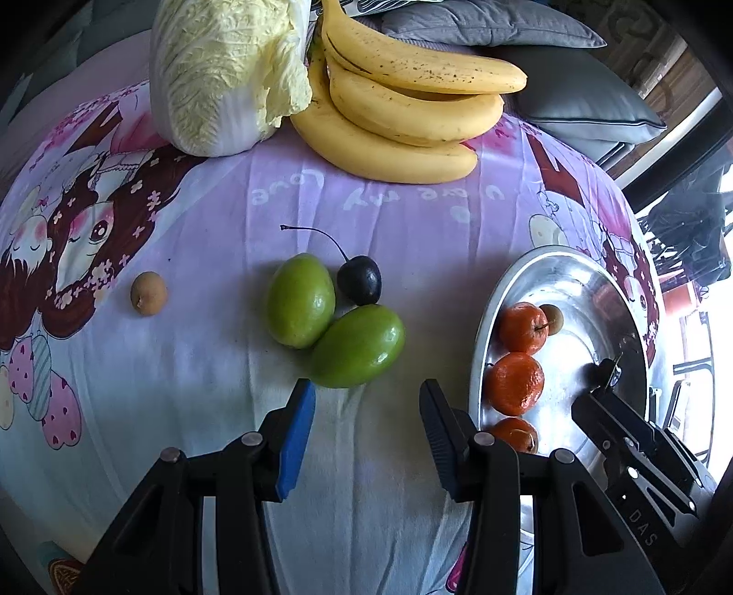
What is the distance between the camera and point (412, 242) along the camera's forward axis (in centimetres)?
18.9

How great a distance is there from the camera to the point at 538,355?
0.615 feet

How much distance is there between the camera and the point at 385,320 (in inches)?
5.61

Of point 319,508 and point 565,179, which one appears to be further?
point 565,179

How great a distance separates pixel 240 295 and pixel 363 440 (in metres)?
0.11

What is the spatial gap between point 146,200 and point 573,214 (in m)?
0.43

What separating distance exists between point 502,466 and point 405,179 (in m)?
0.20

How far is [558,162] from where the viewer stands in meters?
0.28

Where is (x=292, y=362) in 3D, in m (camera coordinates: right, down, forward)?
(-0.042, 0.027, 0.154)

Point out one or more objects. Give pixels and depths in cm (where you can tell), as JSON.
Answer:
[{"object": "small brown longan", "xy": [148, 293], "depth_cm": 13.0}, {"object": "dark cherry", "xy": [360, 279], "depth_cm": 15.4}, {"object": "napa cabbage", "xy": [219, 69]}]

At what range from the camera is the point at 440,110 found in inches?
6.32

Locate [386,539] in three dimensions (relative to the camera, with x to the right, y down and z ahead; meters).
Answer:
(0.013, 0.137, 0.130)

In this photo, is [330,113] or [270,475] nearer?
[270,475]

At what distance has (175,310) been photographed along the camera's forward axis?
0.483 feet

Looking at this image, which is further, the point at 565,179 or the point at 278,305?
the point at 565,179

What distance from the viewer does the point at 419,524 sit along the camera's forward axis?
136 millimetres

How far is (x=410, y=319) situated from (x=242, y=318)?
102 mm

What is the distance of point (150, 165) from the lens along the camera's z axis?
0.17 meters
